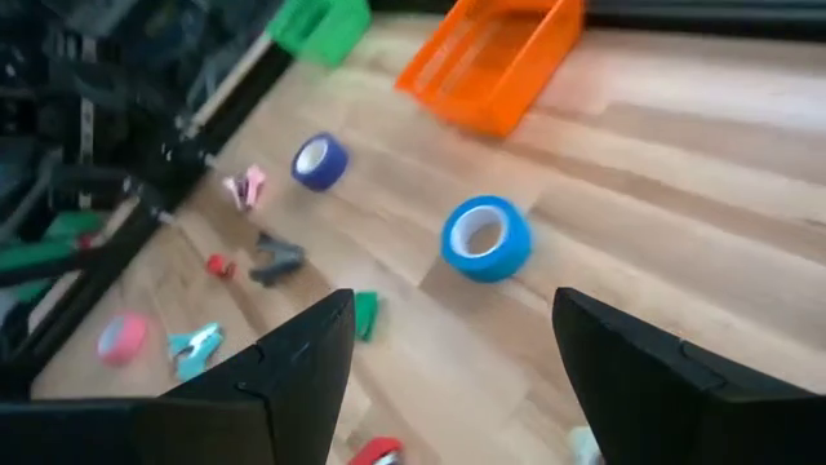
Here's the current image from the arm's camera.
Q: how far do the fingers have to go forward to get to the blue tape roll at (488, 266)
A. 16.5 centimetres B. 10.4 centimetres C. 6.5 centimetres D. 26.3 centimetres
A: A
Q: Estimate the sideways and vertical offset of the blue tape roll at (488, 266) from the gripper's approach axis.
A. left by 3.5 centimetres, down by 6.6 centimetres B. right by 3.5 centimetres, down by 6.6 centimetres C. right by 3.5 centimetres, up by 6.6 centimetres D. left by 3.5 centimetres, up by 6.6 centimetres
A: B
